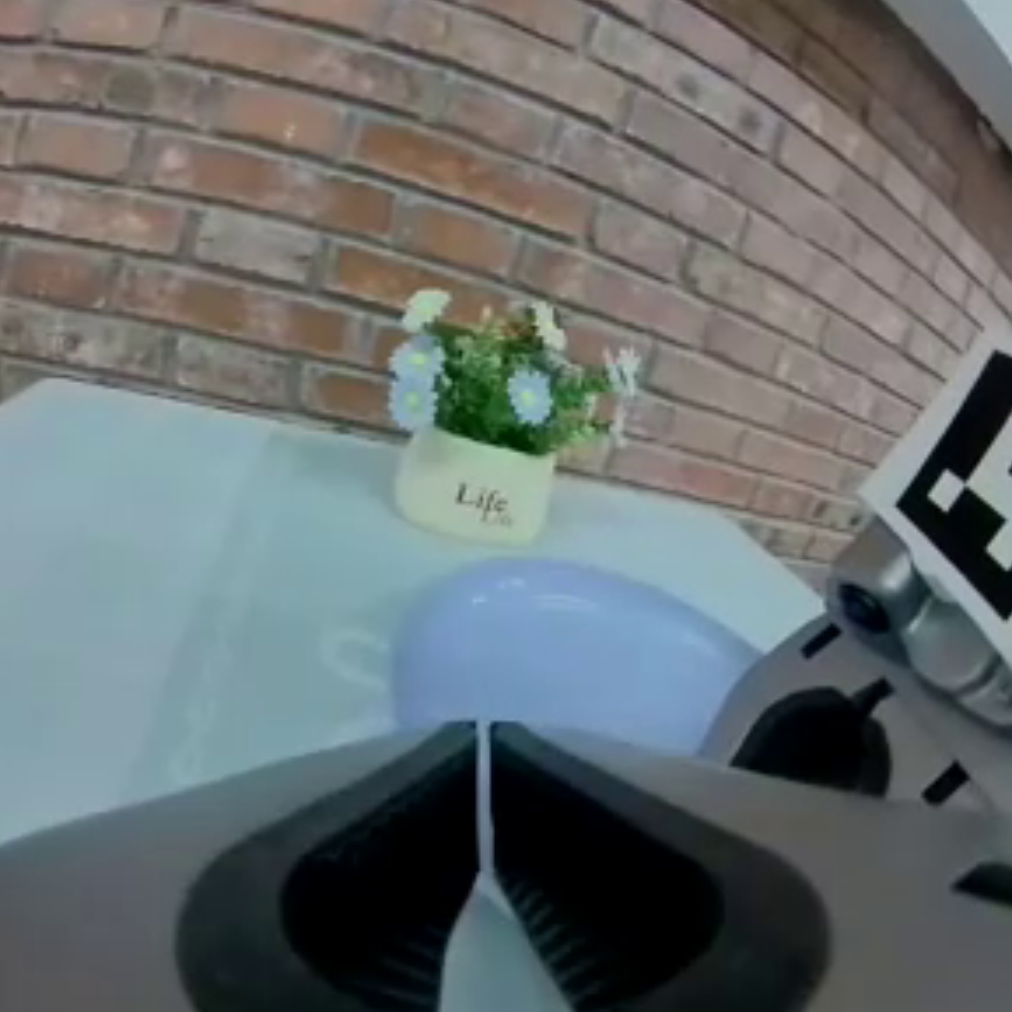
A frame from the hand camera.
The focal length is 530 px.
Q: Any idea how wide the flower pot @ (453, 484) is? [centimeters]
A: 7.0cm
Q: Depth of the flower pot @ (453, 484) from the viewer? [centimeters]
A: 37.4cm
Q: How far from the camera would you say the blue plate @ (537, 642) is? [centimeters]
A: 29.4cm
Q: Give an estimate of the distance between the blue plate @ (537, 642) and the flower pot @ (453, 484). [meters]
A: 0.130m
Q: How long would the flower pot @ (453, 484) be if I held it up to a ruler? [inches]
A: 4.6in
